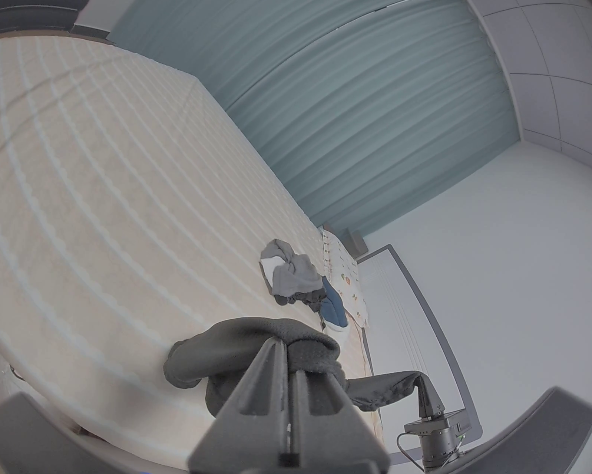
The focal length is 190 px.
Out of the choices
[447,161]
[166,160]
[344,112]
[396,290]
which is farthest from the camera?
[447,161]

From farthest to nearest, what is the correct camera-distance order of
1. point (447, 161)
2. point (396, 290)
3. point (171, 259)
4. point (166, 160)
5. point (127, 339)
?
1. point (447, 161)
2. point (396, 290)
3. point (166, 160)
4. point (171, 259)
5. point (127, 339)

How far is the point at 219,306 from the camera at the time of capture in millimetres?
380

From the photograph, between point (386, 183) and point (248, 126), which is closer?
point (248, 126)

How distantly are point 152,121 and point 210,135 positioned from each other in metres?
0.329

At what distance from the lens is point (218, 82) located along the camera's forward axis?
47.04 inches

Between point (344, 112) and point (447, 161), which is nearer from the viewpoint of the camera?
point (344, 112)

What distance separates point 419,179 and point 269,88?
1521mm

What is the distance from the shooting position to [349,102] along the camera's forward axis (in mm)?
1285

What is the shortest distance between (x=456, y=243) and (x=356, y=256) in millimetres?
851

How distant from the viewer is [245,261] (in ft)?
1.772

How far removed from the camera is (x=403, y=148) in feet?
4.779

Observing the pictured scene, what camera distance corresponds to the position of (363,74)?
1164 mm

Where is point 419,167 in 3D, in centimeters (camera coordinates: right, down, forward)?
(112.2, -63.0, 153.4)

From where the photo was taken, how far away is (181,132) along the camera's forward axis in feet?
1.860

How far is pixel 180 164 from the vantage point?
0.492m

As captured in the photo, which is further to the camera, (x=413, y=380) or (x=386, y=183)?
(x=386, y=183)

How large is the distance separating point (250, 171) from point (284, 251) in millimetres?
514

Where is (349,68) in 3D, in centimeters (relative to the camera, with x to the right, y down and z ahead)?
(41.7, -126.4, 114.7)

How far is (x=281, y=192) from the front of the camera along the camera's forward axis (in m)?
1.238

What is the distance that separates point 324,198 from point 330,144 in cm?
48.1

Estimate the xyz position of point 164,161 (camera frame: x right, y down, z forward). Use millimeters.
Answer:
(-353, -206, 437)

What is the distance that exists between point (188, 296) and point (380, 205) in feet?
5.893
